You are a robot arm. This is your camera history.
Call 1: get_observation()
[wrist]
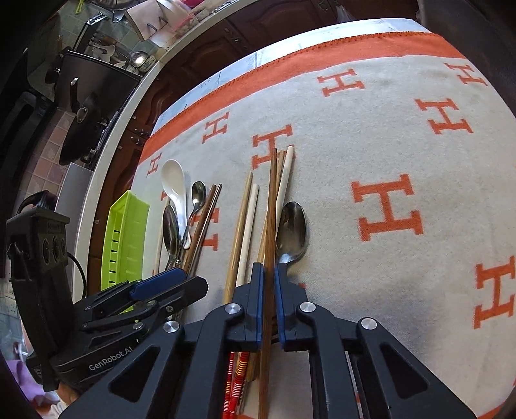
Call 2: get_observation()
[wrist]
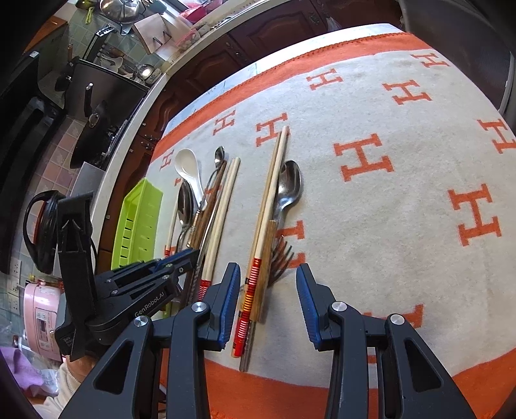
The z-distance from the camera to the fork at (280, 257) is 16.8 cm.
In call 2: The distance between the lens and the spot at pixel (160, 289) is 13.4 cm.
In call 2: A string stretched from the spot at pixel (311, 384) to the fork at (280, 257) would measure 11.5 cm.
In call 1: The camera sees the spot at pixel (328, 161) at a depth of 15.0 cm.
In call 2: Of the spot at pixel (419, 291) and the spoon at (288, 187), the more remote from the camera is the spoon at (288, 187).
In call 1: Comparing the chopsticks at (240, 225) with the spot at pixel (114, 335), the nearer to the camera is the spot at pixel (114, 335).
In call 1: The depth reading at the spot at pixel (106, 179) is 41.6 cm.
